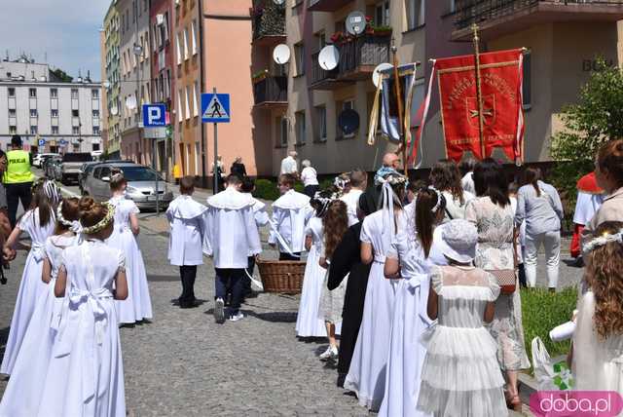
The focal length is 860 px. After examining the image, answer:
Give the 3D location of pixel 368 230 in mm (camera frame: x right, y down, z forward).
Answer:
(428, 165, 6465)

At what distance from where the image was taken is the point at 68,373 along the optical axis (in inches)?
212

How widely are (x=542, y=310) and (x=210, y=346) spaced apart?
11.7 ft

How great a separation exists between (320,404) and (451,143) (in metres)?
10.7

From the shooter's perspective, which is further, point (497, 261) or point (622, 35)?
point (622, 35)

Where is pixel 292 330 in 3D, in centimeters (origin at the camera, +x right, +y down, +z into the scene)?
(-21, 138, 973)

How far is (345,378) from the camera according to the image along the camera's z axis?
23.3ft

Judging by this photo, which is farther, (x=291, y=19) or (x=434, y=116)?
(x=291, y=19)

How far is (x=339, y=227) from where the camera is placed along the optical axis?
7.97 m

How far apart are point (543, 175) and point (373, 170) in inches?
359

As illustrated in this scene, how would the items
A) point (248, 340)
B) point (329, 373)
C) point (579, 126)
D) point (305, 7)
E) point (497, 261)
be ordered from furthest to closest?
point (305, 7)
point (579, 126)
point (248, 340)
point (329, 373)
point (497, 261)

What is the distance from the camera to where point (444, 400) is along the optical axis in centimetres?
482

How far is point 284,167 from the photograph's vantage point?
26578mm

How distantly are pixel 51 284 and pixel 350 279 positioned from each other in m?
2.41

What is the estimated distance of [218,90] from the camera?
1662 inches

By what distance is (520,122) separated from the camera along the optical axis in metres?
15.6

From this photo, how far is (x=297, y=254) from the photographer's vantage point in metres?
11.9

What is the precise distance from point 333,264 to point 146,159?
57099 mm

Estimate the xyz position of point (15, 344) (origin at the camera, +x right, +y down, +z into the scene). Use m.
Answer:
(-2.66, 1.22, 7.72)

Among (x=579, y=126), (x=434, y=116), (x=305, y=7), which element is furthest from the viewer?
(x=305, y=7)

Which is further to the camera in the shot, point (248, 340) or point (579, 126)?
point (579, 126)

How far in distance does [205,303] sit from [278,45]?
2675cm

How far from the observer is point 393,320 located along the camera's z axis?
237 inches
